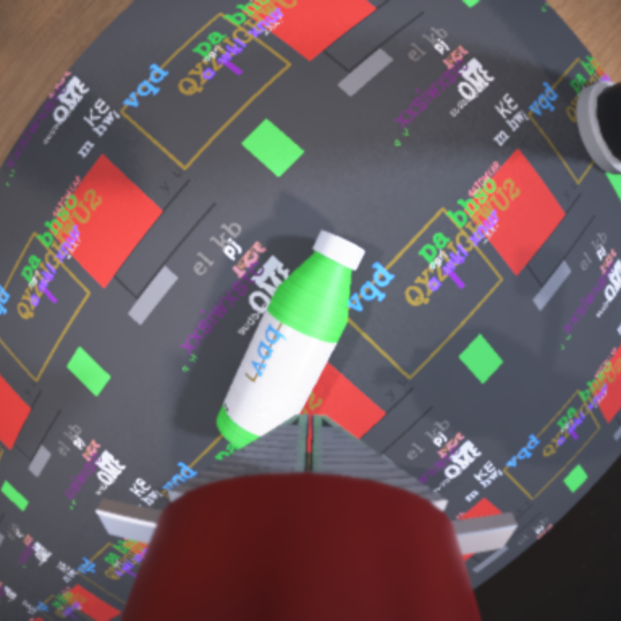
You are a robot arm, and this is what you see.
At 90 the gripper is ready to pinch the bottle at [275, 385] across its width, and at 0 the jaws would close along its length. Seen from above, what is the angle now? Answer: 66°.
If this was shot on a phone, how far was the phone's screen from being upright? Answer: 78°.
